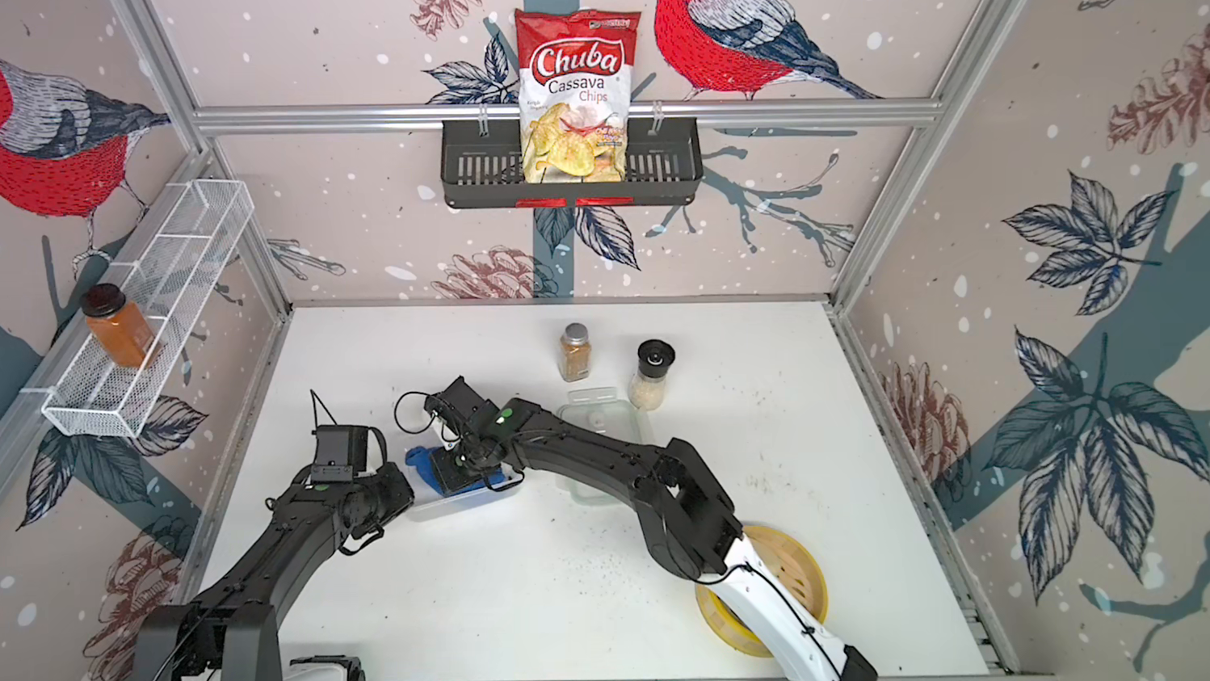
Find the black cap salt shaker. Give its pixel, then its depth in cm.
(655, 357), 98.8 cm
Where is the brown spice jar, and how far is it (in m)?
(575, 350), 1.040 m
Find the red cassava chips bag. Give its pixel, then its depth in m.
(575, 68), 0.865 m
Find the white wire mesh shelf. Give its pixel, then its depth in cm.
(169, 268), 85.3 cm
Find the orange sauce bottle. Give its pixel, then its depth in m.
(117, 328), 0.672 m
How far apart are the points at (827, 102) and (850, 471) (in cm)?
60.8
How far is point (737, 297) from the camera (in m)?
1.27
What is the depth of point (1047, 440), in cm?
78.6
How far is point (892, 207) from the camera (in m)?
1.08
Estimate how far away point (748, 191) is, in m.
1.12
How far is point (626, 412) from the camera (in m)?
1.06
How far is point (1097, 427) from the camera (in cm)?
71.5
